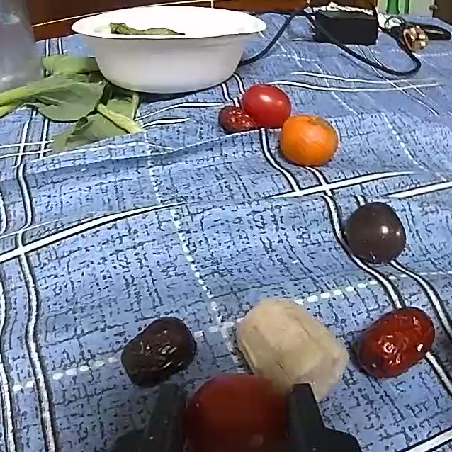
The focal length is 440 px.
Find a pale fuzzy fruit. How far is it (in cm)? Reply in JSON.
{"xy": [290, 345], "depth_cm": 13.1}
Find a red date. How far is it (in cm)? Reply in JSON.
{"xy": [394, 341], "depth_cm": 14.0}
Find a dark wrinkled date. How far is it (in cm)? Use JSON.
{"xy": [159, 350], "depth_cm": 14.3}
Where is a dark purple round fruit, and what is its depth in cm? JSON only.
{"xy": [375, 232], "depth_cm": 18.0}
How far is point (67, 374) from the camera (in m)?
0.150
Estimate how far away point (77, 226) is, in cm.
20.0
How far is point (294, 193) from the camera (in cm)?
21.9
